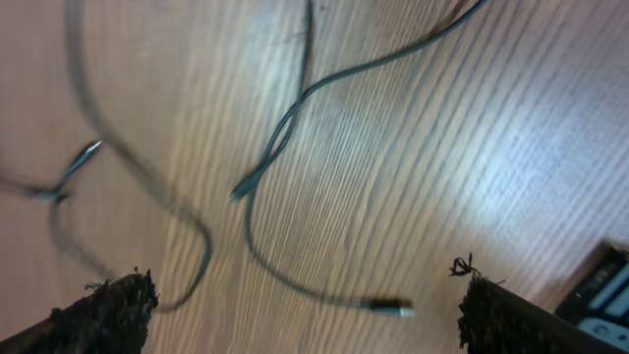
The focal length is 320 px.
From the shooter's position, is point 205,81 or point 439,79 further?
point 205,81

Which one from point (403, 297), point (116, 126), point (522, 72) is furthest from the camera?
point (403, 297)

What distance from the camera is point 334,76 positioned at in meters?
0.227

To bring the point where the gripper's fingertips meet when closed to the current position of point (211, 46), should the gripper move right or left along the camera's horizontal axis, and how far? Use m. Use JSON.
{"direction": "left", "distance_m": 0.072}

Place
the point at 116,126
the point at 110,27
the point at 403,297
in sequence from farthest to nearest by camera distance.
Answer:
the point at 403,297 > the point at 116,126 > the point at 110,27

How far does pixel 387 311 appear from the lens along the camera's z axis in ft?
1.008

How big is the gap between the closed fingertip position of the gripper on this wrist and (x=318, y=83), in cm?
17.0

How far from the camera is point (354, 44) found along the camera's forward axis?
218 mm

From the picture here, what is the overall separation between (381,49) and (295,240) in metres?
0.174

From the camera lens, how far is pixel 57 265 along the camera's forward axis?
1.135 feet

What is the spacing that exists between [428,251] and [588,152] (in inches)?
5.39

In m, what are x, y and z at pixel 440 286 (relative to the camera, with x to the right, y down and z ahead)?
(0.119, 0.102, 0.292)

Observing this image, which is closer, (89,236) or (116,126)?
(116,126)

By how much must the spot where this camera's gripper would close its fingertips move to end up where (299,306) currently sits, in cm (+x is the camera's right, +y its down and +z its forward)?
(-1.2, 9.8, 22.9)

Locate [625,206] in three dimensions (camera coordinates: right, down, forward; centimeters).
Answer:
(23.9, 2.4, 24.1)

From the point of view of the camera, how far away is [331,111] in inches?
9.40

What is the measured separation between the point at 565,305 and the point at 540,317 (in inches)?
11.31

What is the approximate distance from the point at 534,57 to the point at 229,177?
0.240 metres

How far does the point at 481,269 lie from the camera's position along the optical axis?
280 mm

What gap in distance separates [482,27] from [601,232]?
192 millimetres

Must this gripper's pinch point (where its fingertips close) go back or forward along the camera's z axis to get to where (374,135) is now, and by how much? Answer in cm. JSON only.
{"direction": "forward", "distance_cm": 14.7}

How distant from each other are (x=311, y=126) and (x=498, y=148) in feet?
0.461

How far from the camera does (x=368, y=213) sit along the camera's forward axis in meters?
0.270

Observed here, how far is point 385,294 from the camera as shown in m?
0.304

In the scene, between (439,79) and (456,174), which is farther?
(456,174)

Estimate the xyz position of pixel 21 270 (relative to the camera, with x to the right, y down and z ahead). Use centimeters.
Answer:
(-32.8, 10.7, 35.6)

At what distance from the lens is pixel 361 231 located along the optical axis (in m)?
0.278
